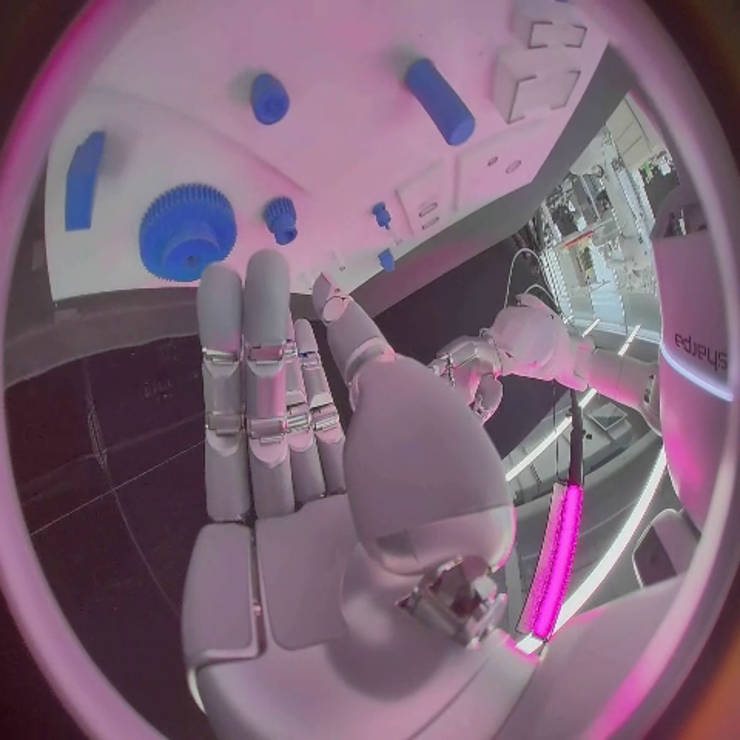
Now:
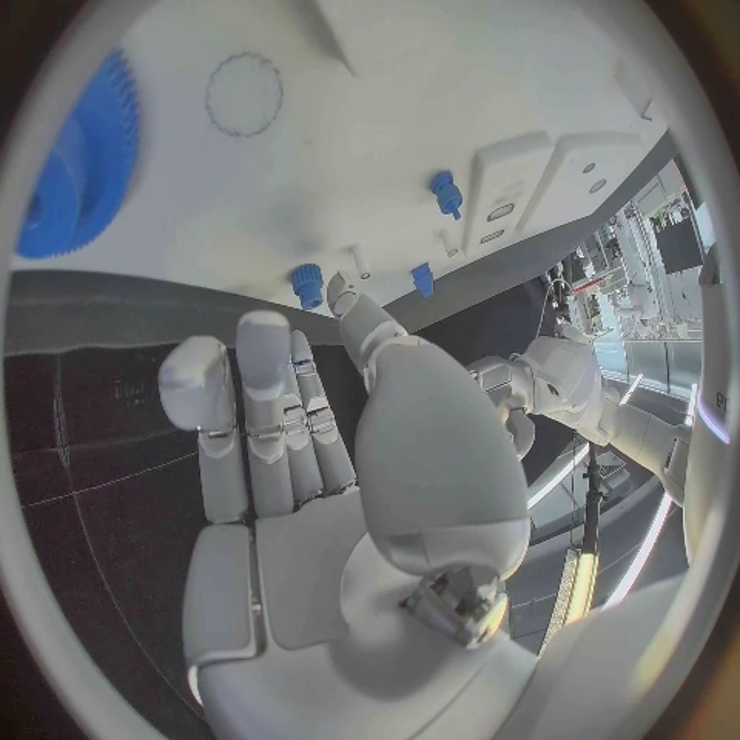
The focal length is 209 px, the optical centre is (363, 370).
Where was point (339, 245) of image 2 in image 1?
[320, 252]
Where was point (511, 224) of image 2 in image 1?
[442, 212]
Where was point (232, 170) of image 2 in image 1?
[267, 233]
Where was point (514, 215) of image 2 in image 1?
[441, 207]
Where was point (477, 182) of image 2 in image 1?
[401, 202]
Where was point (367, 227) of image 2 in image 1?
[338, 240]
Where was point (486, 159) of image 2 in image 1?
[401, 190]
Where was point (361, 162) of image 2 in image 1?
[328, 215]
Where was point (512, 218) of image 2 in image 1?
[441, 209]
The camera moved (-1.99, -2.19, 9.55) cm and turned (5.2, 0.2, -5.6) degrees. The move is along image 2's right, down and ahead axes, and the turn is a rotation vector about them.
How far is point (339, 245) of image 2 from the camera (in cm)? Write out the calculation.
In image 1: (320, 252)
Lens distortion: too large to triangulate
Estimated depth ≈ 13.0 cm
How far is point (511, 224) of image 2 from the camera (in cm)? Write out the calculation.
In image 1: (442, 212)
Lens distortion: too large to triangulate
Estimated depth ≈ 14.4 cm
